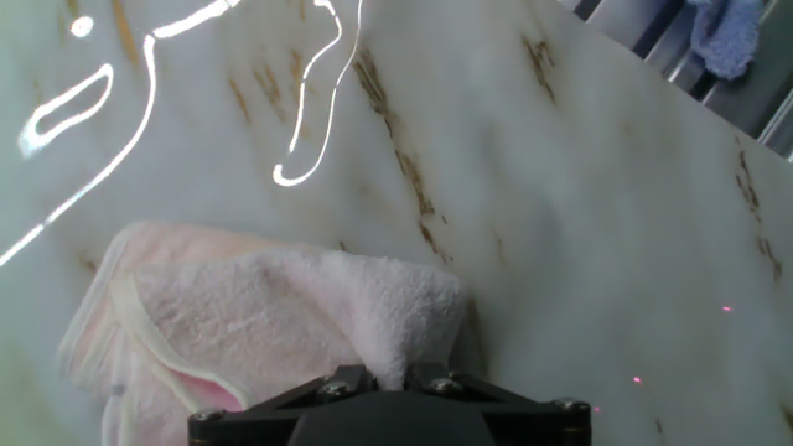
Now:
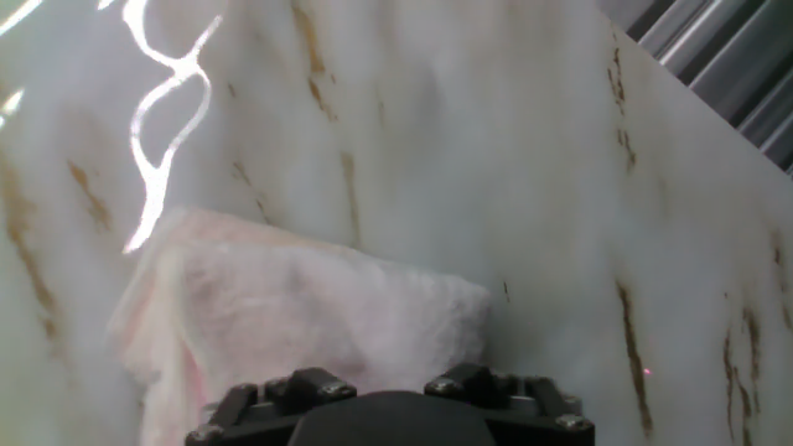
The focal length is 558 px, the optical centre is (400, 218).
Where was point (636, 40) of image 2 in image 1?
[758, 139]
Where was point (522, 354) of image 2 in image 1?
out of view
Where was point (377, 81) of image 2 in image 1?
[490, 216]
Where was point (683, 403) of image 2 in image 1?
out of view
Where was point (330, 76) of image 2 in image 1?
[439, 217]
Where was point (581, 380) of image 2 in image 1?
out of view
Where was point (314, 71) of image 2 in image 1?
[422, 214]
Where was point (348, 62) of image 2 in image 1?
[457, 201]
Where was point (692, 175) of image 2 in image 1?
out of view
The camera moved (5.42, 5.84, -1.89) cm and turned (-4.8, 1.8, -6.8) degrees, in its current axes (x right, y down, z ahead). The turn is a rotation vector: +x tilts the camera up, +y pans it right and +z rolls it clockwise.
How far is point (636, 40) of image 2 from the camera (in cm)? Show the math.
Match in image 1: (758, 139)
Lens distortion: small
Corrected for the turn = (758, 139) rotated by (4.8, -1.8, 6.8) degrees = (747, 135)
Shift in x = 747 − 636 = 111 px
Pixels from centre = 747 − 400 = 347 px
Depth = (focal length × move right − pixels from centre × move ahead) / shift = (558 × 5.42 − 347 × (-1.89)) / 111 = (3024.36 − (-655.83)) / 111 = 3680.19 / 111 = 33.2 cm
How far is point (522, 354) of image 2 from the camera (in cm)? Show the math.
Match in image 1: out of view, so can't triangulate
Depth by eye ≈ 32.4 cm
